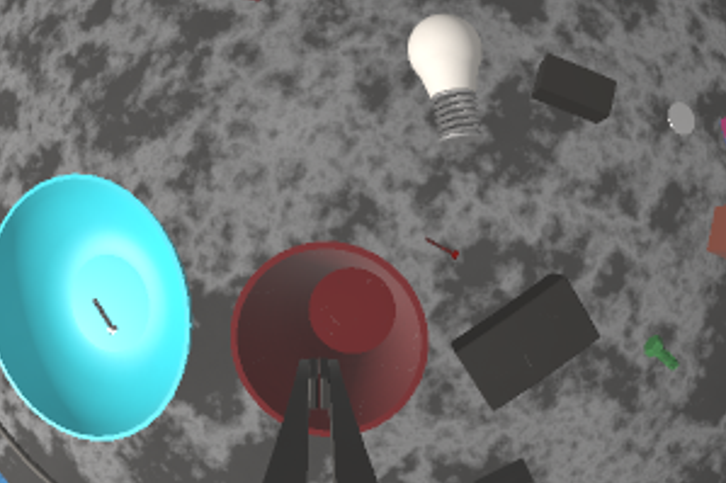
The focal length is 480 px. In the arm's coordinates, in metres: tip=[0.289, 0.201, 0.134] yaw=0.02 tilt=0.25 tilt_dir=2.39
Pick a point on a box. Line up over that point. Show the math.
Box: at (525, 341)
Spot straight below the gripper: (362, 307)
Offset right in the picture ≈ 0.091 m
Offset up in the picture ≈ -0.016 m
Picture right, in the arm's axes = (cos(yaw), sin(yaw)) = (cos(0.02), sin(0.02)) = (1.000, 0.020)
Picture up, in the arm's axes = (-sin(yaw), cos(yaw)) = (-0.020, 1.000)
Move = offset right × picture right + offset up × picture up = 0.091 × (1.000, 0.020) + (-0.016) × (-0.020, 1.000) = (0.091, -0.014) m
New position = tip + move = (0.289, 0.201) + (0.091, -0.014) = (0.380, 0.187) m
Distance to move = √(0.091² + (-0.014)²) = 0.092 m
Lined up before moving (within 0.02 m)? 0.092 ≥ 0.02, so no
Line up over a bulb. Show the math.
Bulb: at (450, 74)
Spot straight below the gripper: (362, 307)
Offset right in the picture ≈ 0.053 m
Offset up in the picture ≈ 0.127 m
Picture right, in the arm's axes = (cos(yaw), sin(yaw)) = (cos(0.02), sin(0.02)) = (1.000, 0.020)
Picture up, in the arm's axes = (-sin(yaw), cos(yaw)) = (-0.020, 1.000)
Move = offset right × picture right + offset up × picture up = 0.053 × (1.000, 0.020) + 0.127 × (-0.020, 1.000) = (0.050, 0.128) m
New position = tip + move = (0.289, 0.201) + (0.050, 0.128) = (0.339, 0.329) m
Distance to move = √(0.050² + 0.128²) = 0.137 m
Lined up before moving (within 0.02 m)? 0.137 ≥ 0.02, so no
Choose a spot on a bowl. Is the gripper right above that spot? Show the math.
Bowl: at (59, 314)
Spot straight below the gripper: (362, 307)
Offset right in the picture ≈ -0.220 m
Offset up in the picture ≈ -0.012 m
Picture right, in the arm's axes = (cos(yaw), sin(yaw)) = (cos(0.02), sin(0.02)) = (1.000, 0.020)
Picture up, in the arm's axes = (-sin(yaw), cos(yaw)) = (-0.020, 1.000)
Move = offset right × picture right + offset up × picture up = -0.220 × (1.000, 0.020) + (-0.012) × (-0.020, 1.000) = (-0.220, -0.016) m
New position = tip + move = (0.289, 0.201) + (-0.220, -0.016) = (0.069, 0.185) m
Distance to move = √((-0.220)² + (-0.016)²) = 0.221 m
Lined up (within 0.02 m)? 0.221 ≥ 0.02, so no
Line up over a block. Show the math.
Block: at (574, 88)
Spot straight below the gripper: (362, 307)
Offset right in the picture ≈ 0.128 m
Offset up in the picture ≈ 0.124 m
Picture right, in the arm's axes = (cos(yaw), sin(yaw)) = (cos(0.02), sin(0.02)) = (1.000, 0.020)
Picture up, in the arm's axes = (-sin(yaw), cos(yaw)) = (-0.020, 1.000)
Move = offset right × picture right + offset up × picture up = 0.128 × (1.000, 0.020) + 0.124 × (-0.020, 1.000) = (0.126, 0.127) m
New position = tip + move = (0.289, 0.201) + (0.126, 0.127) = (0.415, 0.328) m
Distance to move = √(0.126² + 0.127²) = 0.179 m
Lined up before moving (within 0.02 m)? 0.179 ≥ 0.02, so no
